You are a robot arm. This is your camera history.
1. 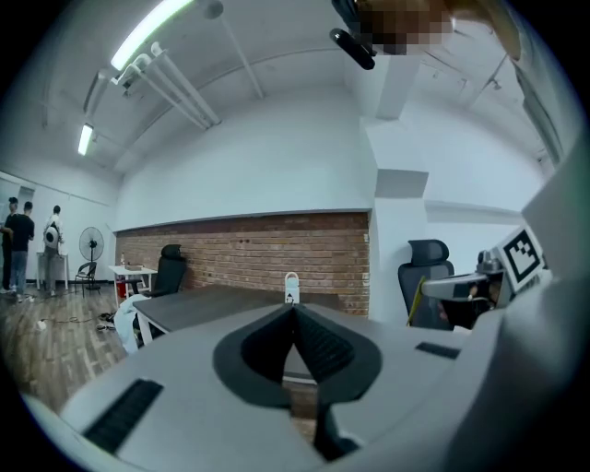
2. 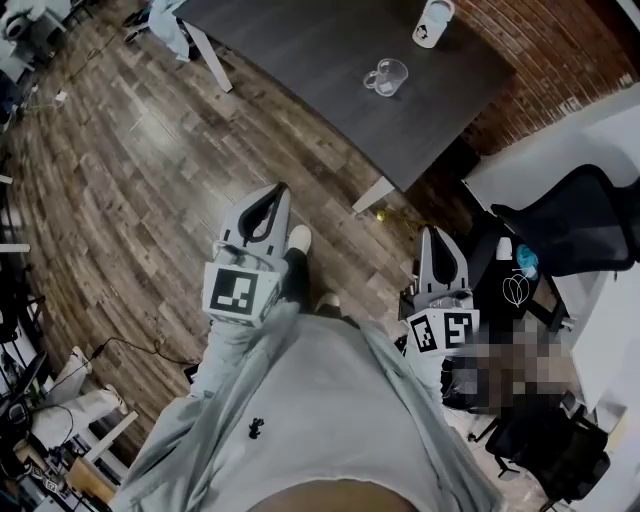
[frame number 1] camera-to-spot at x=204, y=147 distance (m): 1.4
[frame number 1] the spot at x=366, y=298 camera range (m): 1.0
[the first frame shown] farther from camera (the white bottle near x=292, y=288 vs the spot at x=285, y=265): spot at x=285, y=265
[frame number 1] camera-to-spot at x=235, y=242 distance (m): 1.3
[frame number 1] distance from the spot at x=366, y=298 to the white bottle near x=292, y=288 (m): 0.6
